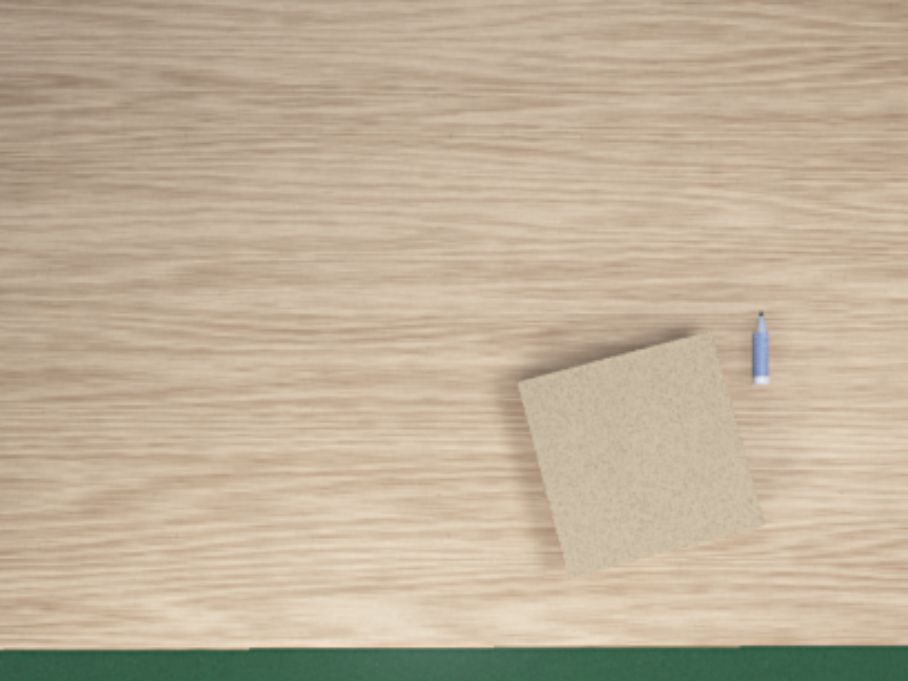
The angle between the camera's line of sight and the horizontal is 86 deg.
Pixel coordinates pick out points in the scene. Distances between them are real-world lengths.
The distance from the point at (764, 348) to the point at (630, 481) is 22.4cm.
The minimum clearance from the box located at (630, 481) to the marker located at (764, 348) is 4.1cm.
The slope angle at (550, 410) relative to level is 0 deg.
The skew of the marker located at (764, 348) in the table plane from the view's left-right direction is 88 deg.
